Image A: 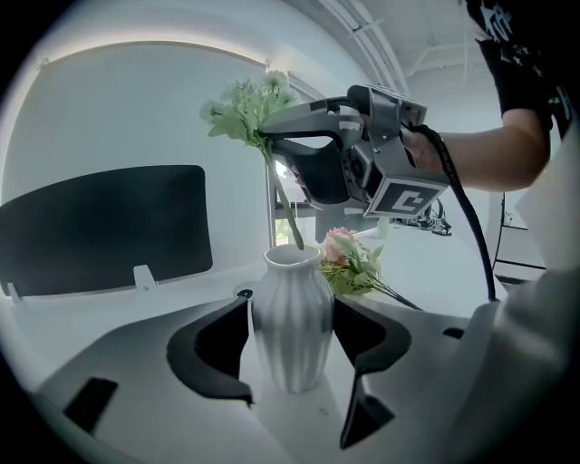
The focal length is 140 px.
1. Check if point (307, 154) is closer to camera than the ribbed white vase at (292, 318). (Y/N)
N
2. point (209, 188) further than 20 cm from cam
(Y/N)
Y
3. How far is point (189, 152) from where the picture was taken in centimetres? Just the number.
35.0
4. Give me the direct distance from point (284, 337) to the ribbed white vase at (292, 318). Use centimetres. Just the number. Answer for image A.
1.3
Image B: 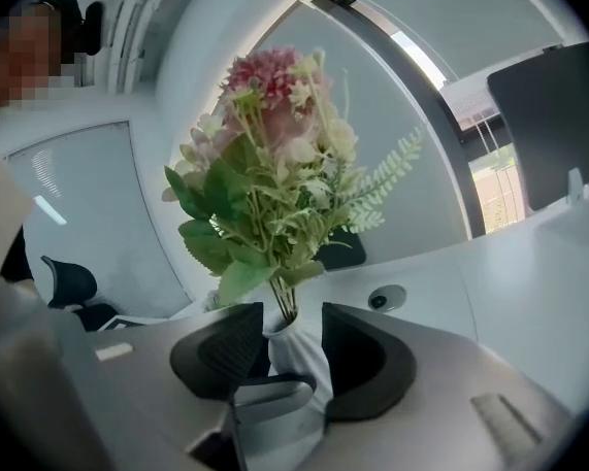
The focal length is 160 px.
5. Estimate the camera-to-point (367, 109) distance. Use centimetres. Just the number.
33.5
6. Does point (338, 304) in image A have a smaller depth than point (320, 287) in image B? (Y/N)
Y
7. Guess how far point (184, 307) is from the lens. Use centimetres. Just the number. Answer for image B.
85.3
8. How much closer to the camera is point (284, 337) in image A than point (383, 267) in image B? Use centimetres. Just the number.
25.2
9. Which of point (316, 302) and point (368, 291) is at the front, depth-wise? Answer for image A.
point (316, 302)
